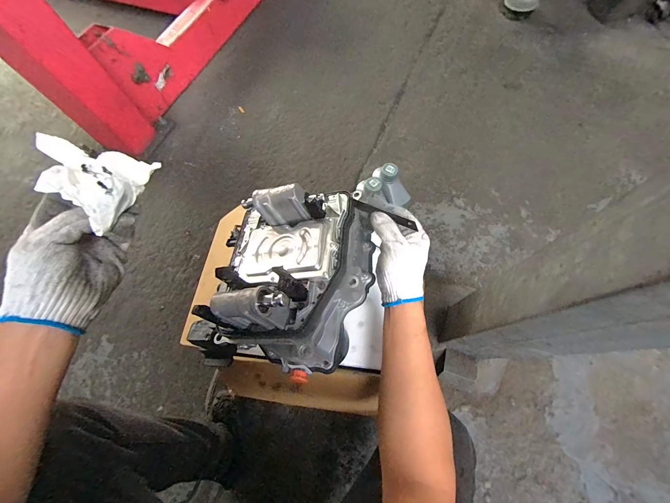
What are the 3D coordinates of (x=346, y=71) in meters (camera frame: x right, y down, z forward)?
(0.048, -0.750, 1.192)

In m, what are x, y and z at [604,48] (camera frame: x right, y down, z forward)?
(1.157, -0.873, 1.228)

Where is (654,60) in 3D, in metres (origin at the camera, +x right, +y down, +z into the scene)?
(1.301, -0.777, 1.165)

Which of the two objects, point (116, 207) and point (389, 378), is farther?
point (389, 378)

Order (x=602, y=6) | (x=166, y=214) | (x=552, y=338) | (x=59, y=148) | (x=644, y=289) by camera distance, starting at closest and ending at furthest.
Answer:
(x=644, y=289), (x=59, y=148), (x=552, y=338), (x=166, y=214), (x=602, y=6)

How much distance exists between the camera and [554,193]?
0.903 meters

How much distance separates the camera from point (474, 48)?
1.220 m

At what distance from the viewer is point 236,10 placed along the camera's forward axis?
1.254 meters

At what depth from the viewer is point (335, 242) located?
36.3 centimetres

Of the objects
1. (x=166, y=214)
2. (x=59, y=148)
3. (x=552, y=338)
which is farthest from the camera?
(x=166, y=214)

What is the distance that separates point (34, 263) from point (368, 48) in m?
1.399

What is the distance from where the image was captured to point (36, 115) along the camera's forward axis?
116.0 cm

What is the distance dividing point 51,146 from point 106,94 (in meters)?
0.941

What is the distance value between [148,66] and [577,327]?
1.376m

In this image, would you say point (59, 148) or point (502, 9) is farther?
point (502, 9)

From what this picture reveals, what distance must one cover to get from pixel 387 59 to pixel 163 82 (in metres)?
0.897

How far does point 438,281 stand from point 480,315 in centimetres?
31.7

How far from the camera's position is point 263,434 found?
0.695 metres

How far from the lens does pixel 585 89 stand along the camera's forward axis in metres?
1.100

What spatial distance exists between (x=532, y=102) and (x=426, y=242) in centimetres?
106.0

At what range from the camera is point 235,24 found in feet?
4.182

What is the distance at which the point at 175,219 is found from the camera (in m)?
0.930

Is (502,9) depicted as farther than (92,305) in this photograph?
Yes
